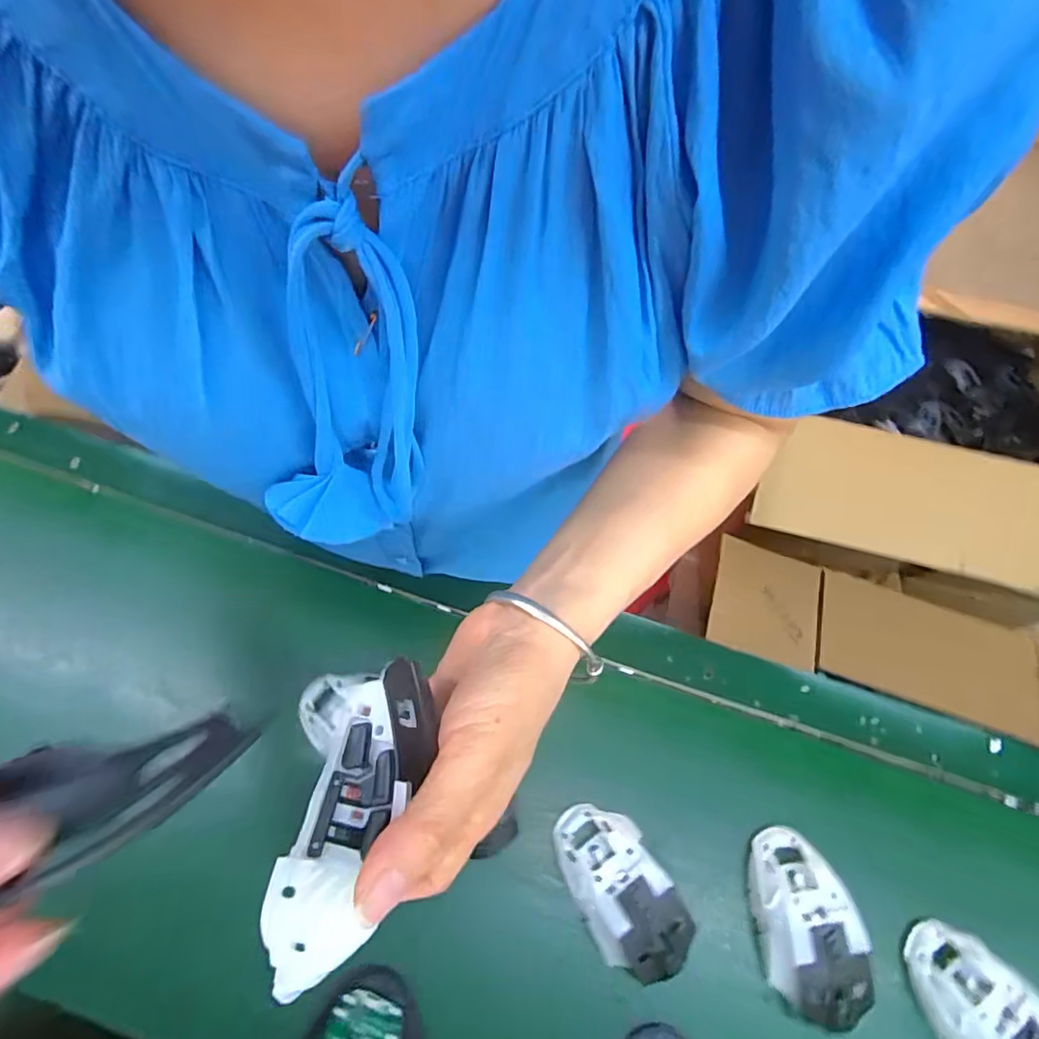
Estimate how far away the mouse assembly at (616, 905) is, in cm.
39.2
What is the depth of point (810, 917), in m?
0.36
